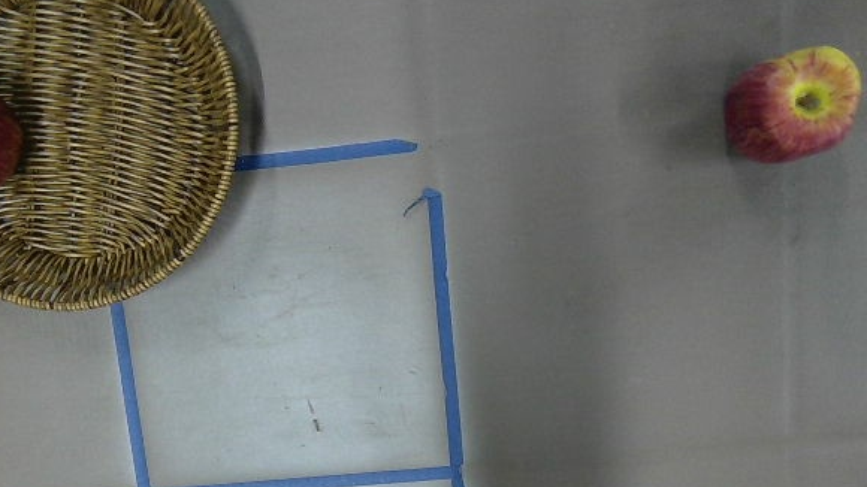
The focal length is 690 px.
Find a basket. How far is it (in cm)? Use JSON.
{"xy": [111, 70], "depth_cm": 46.7}
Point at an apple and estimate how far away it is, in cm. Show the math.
Position in the image: (793, 106)
Endpoints: (779, 58), (808, 154)
Size in pixels = sqrt((808 - 779)^2 + (154 - 58)^2) = 100 px
Real size: about 5.7 cm
Distance from the camera = focal length * real size / size in pixels = 690 * 5.7 / 100 = 39.3 cm
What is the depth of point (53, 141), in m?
0.476
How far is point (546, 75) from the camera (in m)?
0.460
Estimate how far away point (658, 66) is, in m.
0.455
